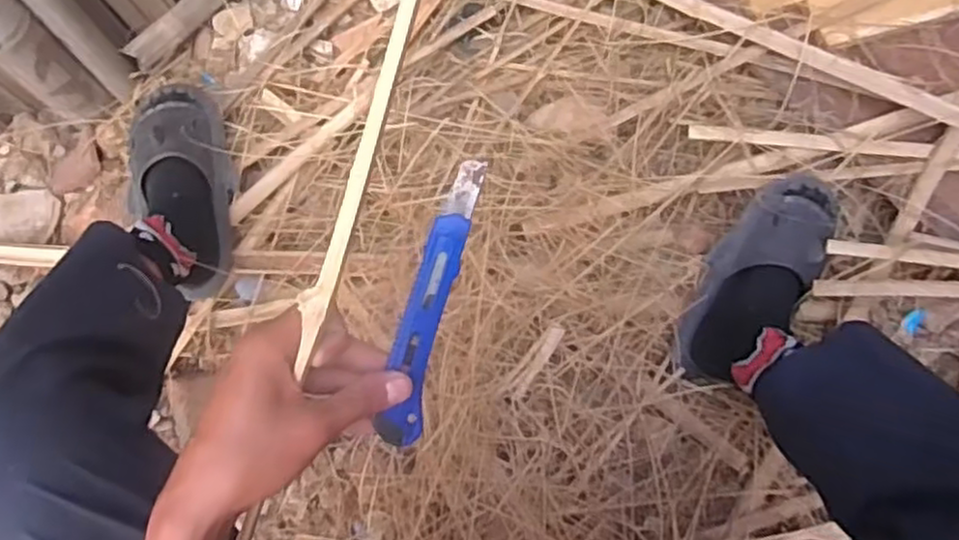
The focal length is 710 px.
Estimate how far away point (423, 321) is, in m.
0.422
